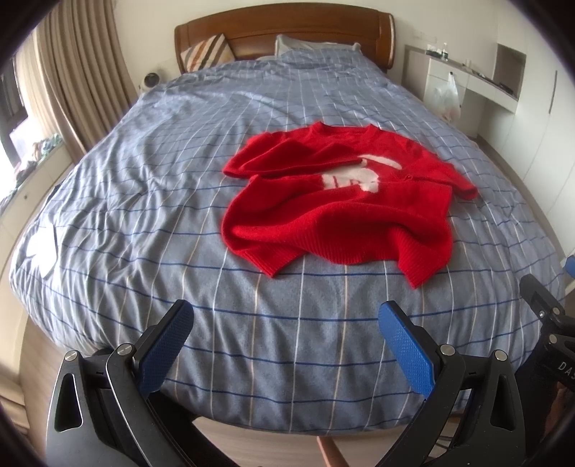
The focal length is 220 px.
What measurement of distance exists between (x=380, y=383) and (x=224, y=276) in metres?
0.224

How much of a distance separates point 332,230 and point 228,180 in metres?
0.214

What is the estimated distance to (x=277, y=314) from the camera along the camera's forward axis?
0.228 m

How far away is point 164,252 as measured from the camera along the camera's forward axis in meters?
0.278

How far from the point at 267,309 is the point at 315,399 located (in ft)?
0.392

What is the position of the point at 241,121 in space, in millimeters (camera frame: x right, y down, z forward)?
(-117, -319, 535)

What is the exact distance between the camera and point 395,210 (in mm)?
248

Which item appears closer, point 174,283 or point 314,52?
point 174,283

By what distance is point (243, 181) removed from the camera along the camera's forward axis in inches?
14.27

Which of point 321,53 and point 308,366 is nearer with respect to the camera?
point 308,366

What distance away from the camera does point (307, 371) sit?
207 mm

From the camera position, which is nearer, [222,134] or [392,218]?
[392,218]

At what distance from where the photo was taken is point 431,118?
0.530m

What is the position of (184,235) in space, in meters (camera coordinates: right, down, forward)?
(-0.144, -0.005, 0.295)

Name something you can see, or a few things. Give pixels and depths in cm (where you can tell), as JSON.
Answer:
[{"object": "red sweater", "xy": [337, 200]}, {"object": "bed", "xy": [143, 200], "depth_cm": 35.7}]

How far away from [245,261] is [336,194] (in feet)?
0.499

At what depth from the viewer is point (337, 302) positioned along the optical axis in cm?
22.7

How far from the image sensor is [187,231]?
0.981ft
